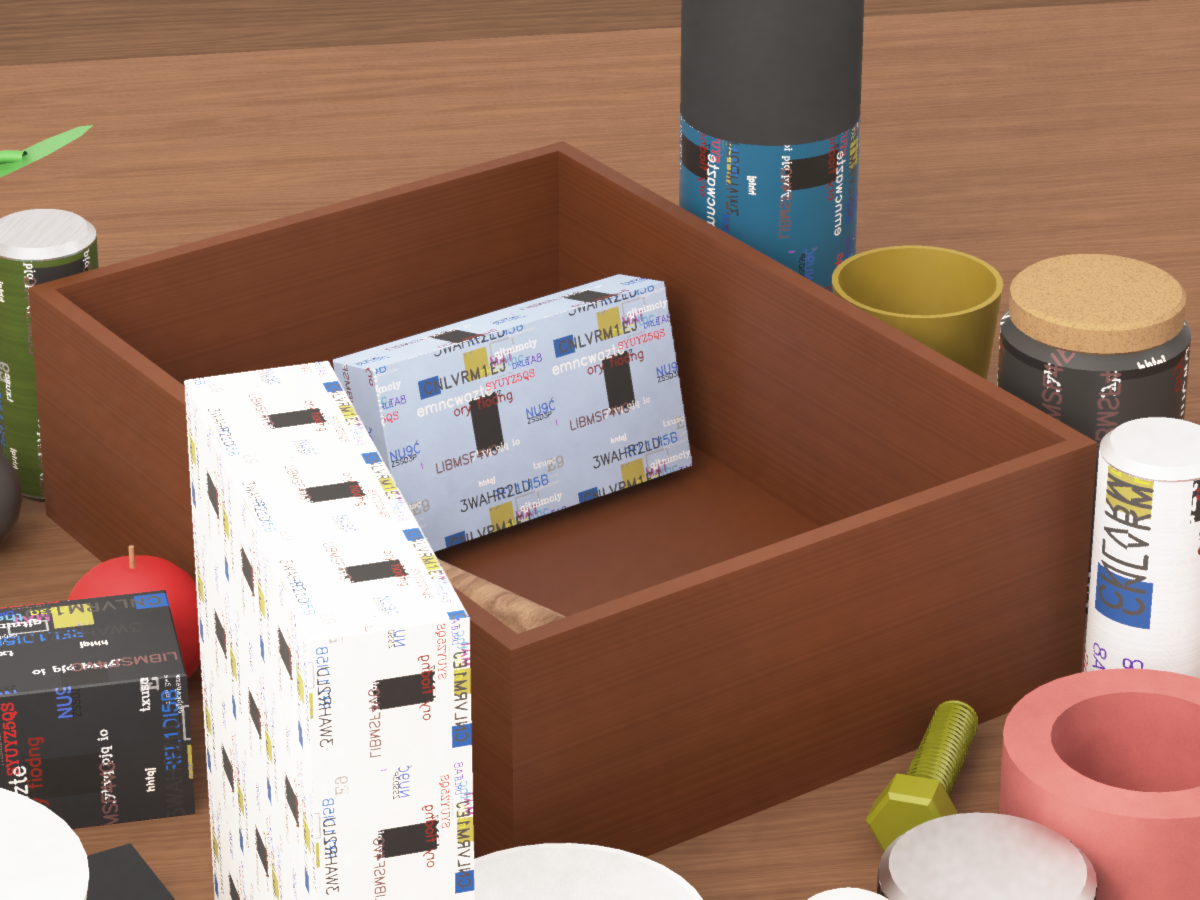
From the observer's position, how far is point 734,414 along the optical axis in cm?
179.5

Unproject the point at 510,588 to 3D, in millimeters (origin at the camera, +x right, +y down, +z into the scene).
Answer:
(-41, 64, 1709)

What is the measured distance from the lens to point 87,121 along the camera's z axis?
220.7 cm

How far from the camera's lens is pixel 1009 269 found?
6.637 feet

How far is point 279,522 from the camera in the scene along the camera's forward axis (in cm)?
124.3

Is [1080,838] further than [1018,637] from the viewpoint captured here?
No

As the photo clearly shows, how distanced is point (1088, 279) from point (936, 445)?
101 mm

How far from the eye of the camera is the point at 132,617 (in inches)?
61.28

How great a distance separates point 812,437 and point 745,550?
0.202 ft

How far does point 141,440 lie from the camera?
5.457ft

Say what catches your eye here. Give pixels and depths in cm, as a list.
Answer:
- bolt [926,776]: 152.8 cm
- box [525,407]: 173.6 cm

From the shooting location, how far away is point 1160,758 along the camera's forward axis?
5.100 feet

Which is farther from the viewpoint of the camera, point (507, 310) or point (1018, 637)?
point (507, 310)

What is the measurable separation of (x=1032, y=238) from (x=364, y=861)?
0.93 meters

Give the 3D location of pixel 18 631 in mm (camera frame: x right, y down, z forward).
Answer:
(-241, 75, 1546)

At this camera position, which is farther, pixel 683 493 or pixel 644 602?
pixel 683 493

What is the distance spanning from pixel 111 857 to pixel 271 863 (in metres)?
0.19

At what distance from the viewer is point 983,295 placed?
1.76 m
